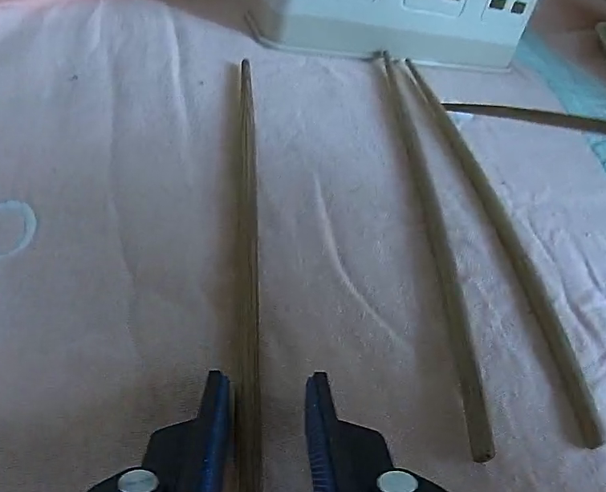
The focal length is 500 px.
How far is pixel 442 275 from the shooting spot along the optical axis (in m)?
0.174

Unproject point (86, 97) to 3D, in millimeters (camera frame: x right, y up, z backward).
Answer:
(-97, 68, -202)

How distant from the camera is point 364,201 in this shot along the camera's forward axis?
193mm

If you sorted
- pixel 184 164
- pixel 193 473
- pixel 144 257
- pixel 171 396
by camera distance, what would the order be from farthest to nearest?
pixel 184 164, pixel 144 257, pixel 171 396, pixel 193 473

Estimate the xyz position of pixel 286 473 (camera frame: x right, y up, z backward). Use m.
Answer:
(-0.004, -0.058, -0.117)

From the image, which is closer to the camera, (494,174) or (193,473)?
(193,473)

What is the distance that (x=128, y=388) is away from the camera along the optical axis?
4.83 inches

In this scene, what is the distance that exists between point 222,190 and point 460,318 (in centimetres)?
9.6

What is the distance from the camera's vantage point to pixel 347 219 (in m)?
0.184

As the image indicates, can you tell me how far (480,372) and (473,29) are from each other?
0.236 m

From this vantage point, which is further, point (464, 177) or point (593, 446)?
point (464, 177)

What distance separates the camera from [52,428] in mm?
109

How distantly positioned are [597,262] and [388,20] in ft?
0.582

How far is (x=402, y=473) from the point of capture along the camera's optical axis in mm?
77

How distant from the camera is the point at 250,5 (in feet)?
0.999

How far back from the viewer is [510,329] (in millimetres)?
165

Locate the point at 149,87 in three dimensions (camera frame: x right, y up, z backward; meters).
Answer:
(-0.071, 0.075, -0.216)

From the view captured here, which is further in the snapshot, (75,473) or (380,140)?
(380,140)

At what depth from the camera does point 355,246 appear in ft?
0.574

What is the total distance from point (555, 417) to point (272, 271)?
0.108 metres

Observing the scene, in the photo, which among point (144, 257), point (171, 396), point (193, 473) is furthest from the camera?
point (144, 257)

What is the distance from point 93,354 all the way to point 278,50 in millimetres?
204

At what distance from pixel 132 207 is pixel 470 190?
0.475 ft
